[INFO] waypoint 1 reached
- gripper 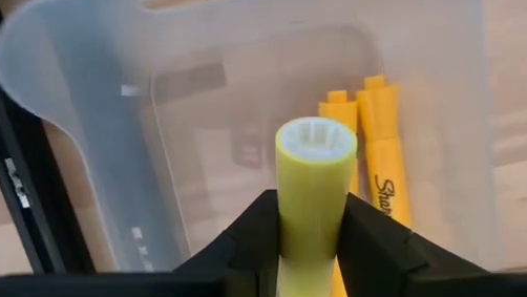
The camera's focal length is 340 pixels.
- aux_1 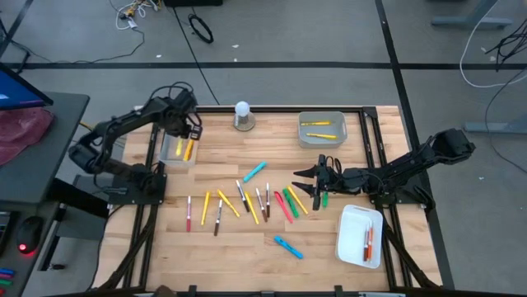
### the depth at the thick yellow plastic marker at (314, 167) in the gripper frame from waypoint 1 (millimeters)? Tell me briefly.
75 millimetres, roughly.

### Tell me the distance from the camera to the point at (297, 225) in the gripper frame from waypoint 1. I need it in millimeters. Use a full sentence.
The point at (297, 225) in the gripper frame from waypoint 1 sits about 86 millimetres away.

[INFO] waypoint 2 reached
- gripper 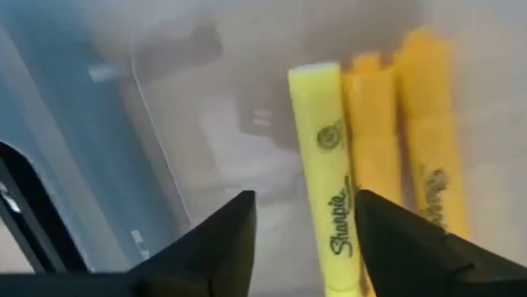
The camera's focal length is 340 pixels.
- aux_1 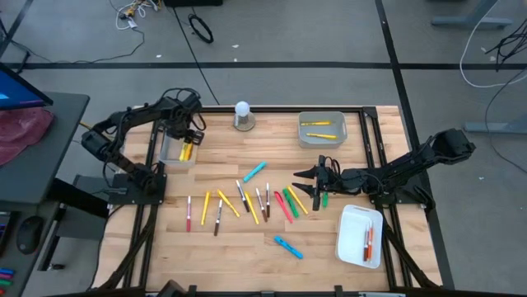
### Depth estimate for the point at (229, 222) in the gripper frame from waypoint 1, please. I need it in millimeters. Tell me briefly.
193 millimetres from the camera.

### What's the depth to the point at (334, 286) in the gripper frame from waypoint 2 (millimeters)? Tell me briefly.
Roughly 140 millimetres.

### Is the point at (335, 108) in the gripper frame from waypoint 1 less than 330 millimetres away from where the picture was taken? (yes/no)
Yes

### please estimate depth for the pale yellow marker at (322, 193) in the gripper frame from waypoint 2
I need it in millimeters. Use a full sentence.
The pale yellow marker at (322, 193) in the gripper frame from waypoint 2 sits about 127 millimetres away.

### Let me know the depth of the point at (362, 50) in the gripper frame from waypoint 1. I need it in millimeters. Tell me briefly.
That's 164 millimetres.

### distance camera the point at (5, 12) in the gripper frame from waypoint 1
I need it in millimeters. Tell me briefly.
Maybe 182 millimetres.

